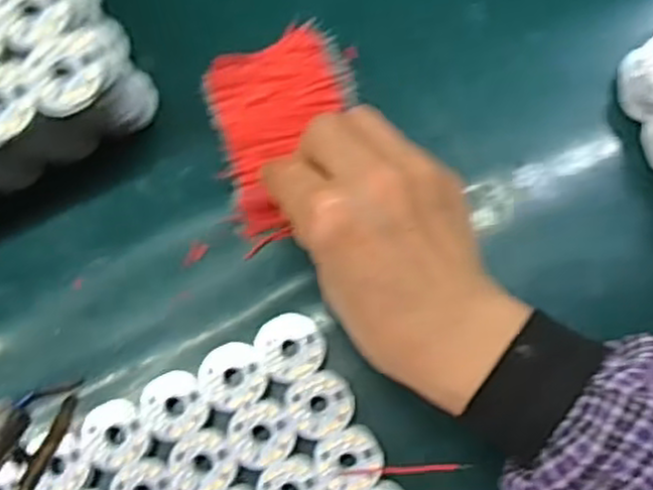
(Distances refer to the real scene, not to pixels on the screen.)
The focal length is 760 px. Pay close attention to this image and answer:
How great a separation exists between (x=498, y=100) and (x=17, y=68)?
0.741ft

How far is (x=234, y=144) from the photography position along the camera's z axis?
0.389m

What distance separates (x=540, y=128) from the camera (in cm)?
40.3

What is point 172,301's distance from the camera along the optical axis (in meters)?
0.385

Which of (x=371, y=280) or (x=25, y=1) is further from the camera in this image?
(x=25, y=1)

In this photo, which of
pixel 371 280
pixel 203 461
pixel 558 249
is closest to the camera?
pixel 371 280

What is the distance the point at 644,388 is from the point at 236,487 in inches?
7.46

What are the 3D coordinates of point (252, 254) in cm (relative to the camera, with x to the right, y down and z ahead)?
(-3.6, 0.7, 38.8)

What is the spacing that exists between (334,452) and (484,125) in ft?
0.606

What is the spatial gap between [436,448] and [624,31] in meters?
0.234

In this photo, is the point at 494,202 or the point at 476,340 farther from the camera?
the point at 494,202

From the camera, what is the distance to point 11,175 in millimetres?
390

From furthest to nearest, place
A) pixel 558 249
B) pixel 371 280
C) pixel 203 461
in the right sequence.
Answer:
1. pixel 558 249
2. pixel 203 461
3. pixel 371 280

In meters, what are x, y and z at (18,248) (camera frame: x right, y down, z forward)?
(-0.153, 0.004, 0.398)

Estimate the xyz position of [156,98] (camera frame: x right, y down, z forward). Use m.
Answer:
(-0.084, -0.071, 0.410)

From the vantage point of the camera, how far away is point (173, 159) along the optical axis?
1.323 feet

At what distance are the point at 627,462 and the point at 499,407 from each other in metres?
0.092

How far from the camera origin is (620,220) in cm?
39.0

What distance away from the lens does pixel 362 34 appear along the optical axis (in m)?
0.423

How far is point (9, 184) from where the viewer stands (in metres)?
0.393

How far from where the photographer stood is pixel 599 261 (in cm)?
39.1

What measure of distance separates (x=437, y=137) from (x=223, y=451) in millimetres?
192

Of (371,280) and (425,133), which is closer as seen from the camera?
(371,280)
